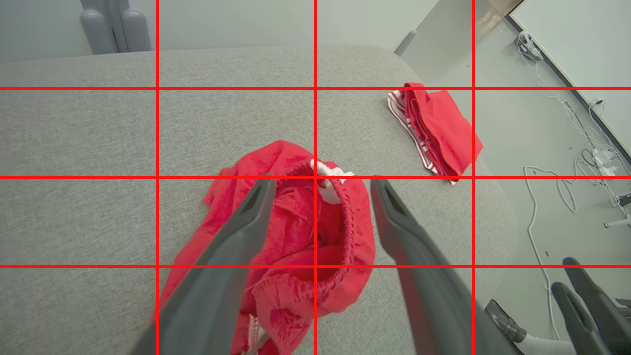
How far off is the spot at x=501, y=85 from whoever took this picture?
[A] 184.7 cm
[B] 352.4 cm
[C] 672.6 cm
[A]
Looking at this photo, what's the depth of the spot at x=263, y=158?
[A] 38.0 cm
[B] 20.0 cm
[B]
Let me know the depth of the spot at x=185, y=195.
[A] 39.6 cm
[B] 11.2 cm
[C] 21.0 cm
[C]
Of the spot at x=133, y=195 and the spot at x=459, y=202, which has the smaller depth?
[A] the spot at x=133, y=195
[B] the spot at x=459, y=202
[A]
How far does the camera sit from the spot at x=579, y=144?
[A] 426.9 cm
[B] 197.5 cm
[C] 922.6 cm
[B]
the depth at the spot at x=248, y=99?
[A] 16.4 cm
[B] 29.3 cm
[B]
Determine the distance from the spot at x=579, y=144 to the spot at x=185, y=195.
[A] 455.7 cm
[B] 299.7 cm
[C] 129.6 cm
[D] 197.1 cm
[B]
